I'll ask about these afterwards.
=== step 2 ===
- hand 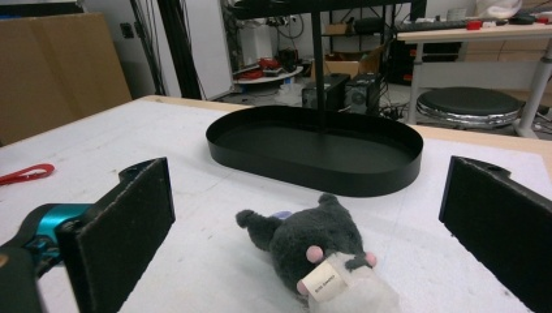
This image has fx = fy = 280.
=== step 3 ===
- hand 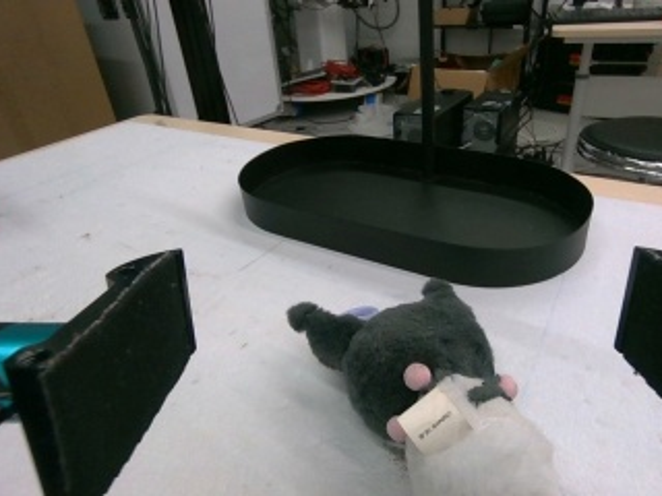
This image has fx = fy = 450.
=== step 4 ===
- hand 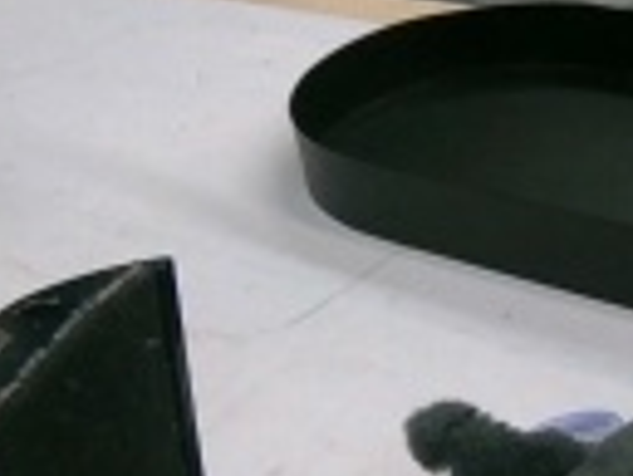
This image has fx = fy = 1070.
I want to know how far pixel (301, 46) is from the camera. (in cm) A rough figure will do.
Around 55 centimetres
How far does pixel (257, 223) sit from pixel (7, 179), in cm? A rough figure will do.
Around 12 centimetres
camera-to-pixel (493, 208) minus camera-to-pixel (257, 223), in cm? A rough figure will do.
Around -7 centimetres
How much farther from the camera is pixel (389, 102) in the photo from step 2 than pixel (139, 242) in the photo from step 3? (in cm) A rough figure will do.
192 centimetres
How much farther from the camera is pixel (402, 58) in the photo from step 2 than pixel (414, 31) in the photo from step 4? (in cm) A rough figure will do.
214 centimetres
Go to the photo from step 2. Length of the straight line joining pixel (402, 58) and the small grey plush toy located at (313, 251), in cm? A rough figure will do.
Around 287 centimetres
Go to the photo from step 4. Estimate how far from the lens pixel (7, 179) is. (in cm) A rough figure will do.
Around 47 centimetres
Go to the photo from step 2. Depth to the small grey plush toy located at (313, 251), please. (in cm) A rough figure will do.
Around 17 centimetres
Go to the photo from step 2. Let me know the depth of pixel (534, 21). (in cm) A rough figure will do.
Around 122 centimetres
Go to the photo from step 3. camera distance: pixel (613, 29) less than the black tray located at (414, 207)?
No
